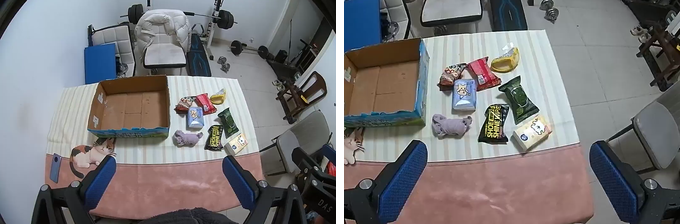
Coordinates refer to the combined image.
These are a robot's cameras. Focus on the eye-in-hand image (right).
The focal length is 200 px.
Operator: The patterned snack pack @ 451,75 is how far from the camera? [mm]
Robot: Approximately 587 millimetres.
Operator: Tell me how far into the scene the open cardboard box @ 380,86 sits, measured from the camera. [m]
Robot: Approximately 0.579 metres.
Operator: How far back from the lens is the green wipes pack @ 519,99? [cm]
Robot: Approximately 57.2 centimetres.
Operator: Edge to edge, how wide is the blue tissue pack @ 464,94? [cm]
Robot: Approximately 7.2 centimetres.
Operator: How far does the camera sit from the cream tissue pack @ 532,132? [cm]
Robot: Approximately 51.8 centimetres.
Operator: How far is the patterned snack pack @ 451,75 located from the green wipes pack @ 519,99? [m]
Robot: Approximately 0.218 metres.
